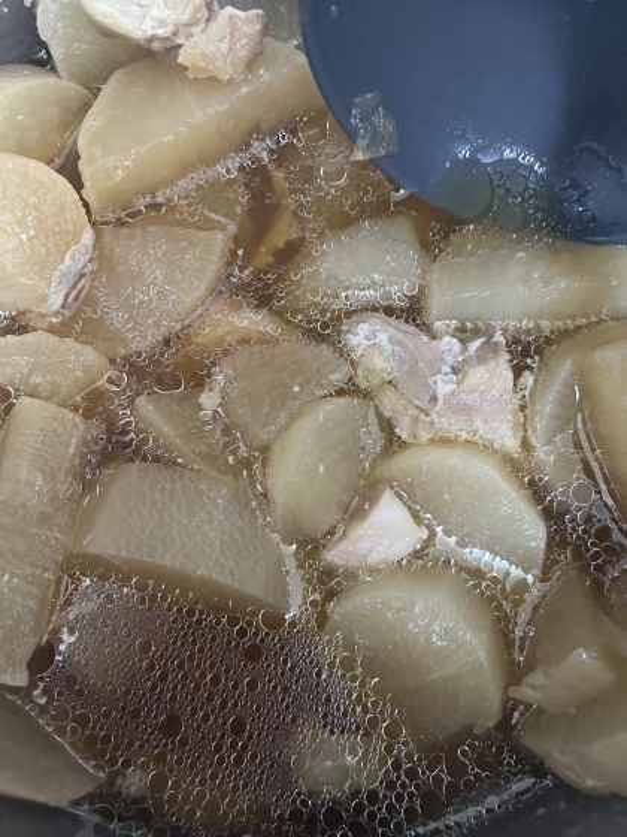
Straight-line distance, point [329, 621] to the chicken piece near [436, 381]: 6.1 cm.
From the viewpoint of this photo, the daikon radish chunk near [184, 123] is 25.5 cm away.
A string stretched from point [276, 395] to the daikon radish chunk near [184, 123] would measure 7.3 cm.
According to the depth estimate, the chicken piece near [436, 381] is 24.1 cm from the camera.
